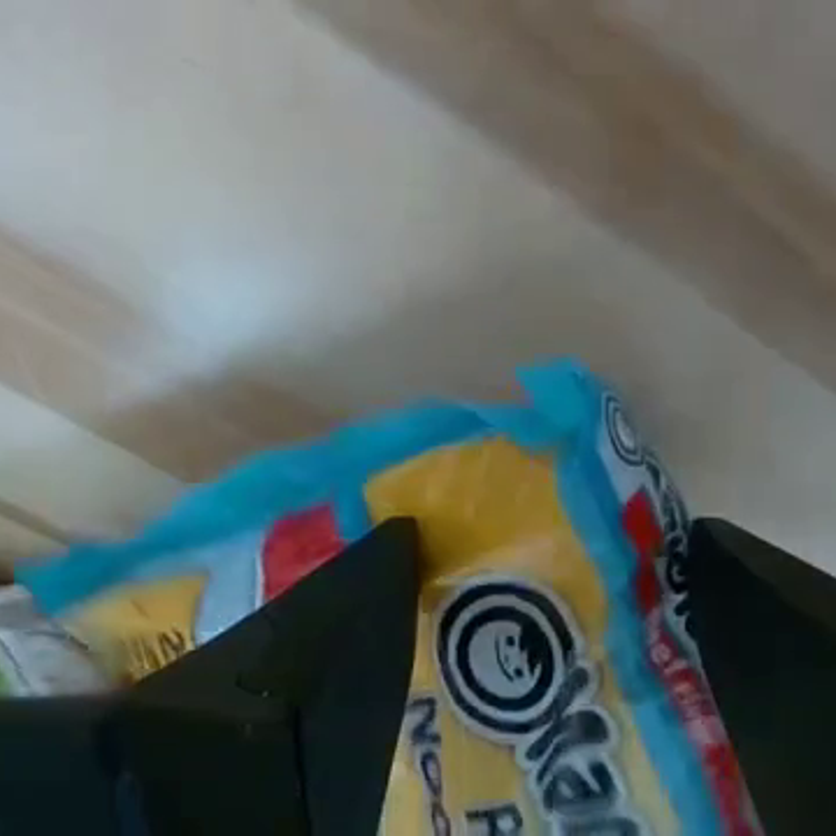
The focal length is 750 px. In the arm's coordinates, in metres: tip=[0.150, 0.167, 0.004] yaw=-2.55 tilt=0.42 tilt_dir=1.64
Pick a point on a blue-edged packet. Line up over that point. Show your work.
Blue-edged packet: pixel (502, 579)
Going straight down, the gripper lands at: (560, 549)
Error right in the image ~ -0.006 m
Error up in the image ~ 0.006 m (as if seen from straight overhead; perspective puts the point's pixel below the landing spot)
Image right, in the arm's axes = (cos(yaw), sin(yaw)) = (cos(-2.55), sin(-2.55)) = (-0.830, -0.558)
Image up, in the arm's axes = (-sin(yaw), cos(yaw)) = (0.558, -0.830)
Move = error right * image right + error up * image up = -0.006 * (-0.830, -0.558) + 0.006 * (0.558, -0.830) = (0.008, -0.002) m
New position = tip + move = (0.150, 0.167) + (0.008, -0.002) = (0.158, 0.165) m
Distance to move = sqrt(0.008**2 + (-0.002)**2) = 0.008 m
Lined up already (within 0.02 m)? 0.008 < 0.02, so yes
